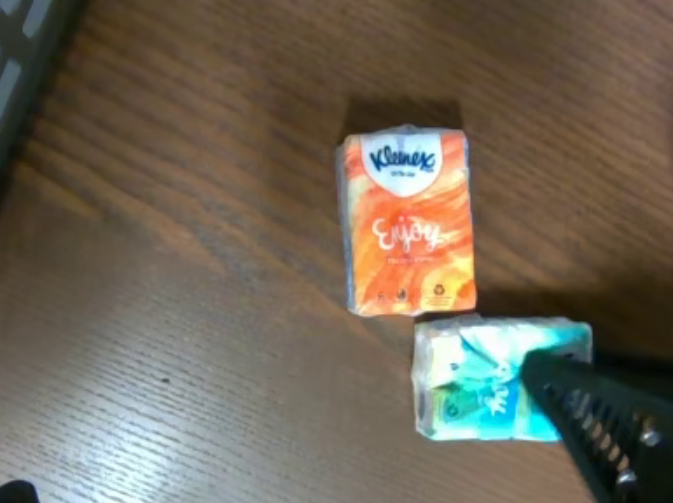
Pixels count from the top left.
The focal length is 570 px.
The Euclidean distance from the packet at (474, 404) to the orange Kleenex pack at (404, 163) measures 103 millimetres.
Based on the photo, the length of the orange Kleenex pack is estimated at 76 millimetres.
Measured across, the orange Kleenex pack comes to 54 millimetres.
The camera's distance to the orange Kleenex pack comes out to 229 millimetres.
